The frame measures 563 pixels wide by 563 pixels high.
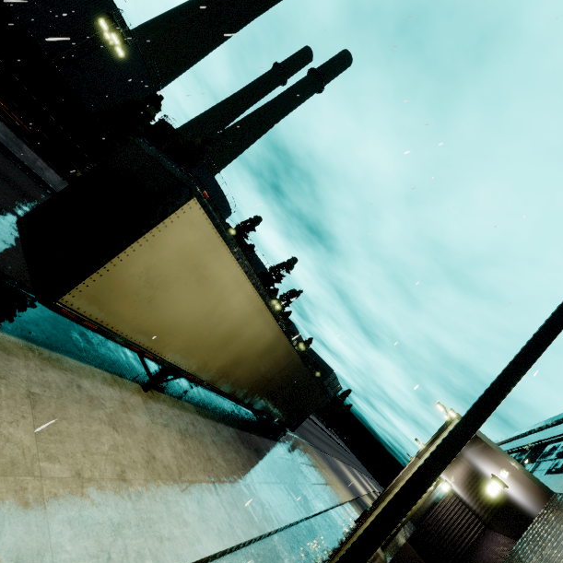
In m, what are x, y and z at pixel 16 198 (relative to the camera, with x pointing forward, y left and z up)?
(9.81, 8.98, 2.81)

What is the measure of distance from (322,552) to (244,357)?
23.4ft

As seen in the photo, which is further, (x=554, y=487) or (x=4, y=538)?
(x=554, y=487)

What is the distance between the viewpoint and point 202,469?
6.40 m

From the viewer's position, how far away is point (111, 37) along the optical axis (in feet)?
76.6

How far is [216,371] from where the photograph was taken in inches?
312

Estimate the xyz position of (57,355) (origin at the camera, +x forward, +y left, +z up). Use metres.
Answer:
(5.01, 3.86, -1.26)

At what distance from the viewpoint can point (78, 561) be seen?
2.90 meters

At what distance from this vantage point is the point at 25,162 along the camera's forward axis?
1337 centimetres

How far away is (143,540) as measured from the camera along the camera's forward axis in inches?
147

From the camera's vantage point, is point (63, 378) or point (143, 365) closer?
point (63, 378)

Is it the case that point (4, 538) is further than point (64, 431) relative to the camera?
No

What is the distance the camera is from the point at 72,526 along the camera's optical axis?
309cm

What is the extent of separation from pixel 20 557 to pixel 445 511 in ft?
63.6

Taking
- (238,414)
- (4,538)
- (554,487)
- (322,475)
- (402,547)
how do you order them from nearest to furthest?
(4,538) < (554,487) < (238,414) < (402,547) < (322,475)

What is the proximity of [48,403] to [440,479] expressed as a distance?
18.6 metres

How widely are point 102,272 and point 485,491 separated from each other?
13.1 metres

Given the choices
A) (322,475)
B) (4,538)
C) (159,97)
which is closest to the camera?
(4,538)

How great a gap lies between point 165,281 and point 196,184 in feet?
5.83

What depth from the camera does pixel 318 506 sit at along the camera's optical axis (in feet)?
41.8

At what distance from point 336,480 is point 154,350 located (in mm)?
24593

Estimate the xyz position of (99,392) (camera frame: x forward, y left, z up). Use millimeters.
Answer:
(5252, 3284, -1982)

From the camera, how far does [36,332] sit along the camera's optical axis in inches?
196
